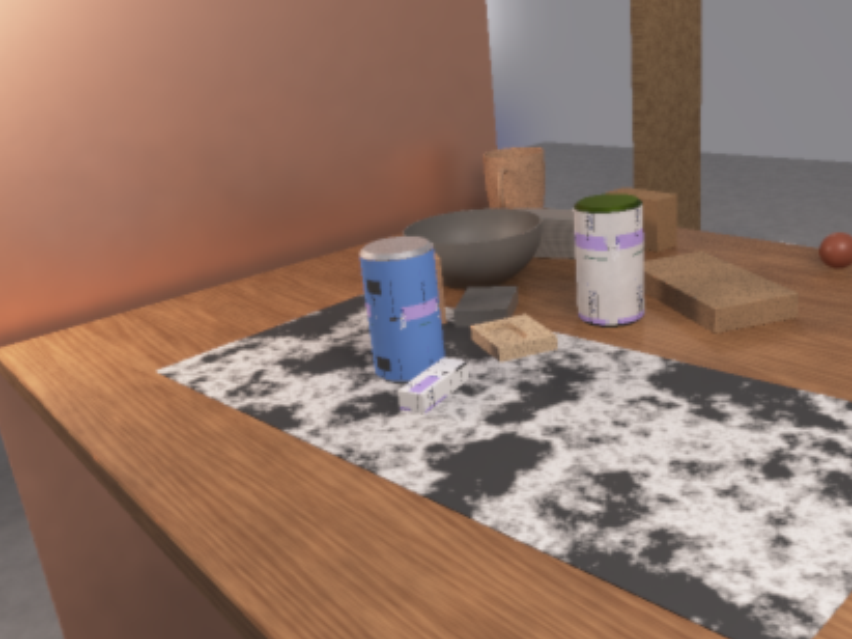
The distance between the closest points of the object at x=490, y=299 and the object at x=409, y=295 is 8.3 cm.
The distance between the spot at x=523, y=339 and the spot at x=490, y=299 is 9.6 cm.
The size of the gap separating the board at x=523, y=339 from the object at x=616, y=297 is 5.3 cm.
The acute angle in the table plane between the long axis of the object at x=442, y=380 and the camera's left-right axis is 58 deg.
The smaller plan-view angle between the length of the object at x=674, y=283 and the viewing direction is 12 deg.
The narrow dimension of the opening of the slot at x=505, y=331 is 3.0 cm.
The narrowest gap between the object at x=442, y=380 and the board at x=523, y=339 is 4.5 cm.
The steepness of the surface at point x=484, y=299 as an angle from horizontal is 1 deg.
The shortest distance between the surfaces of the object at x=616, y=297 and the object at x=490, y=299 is 6.9 cm.
